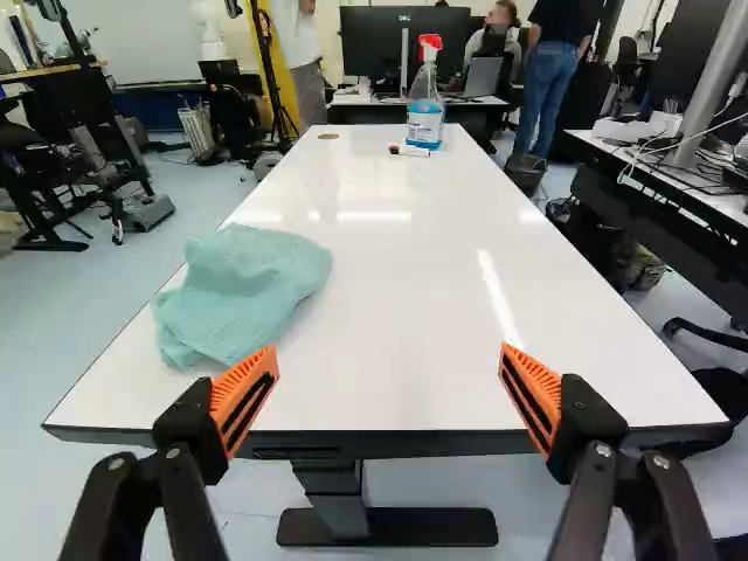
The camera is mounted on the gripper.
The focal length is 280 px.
> Tell me the distance from the viewpoint to the green towel. (in mm)
about 305mm
> Looking at the green towel, how wide is it (mm)?
about 124mm
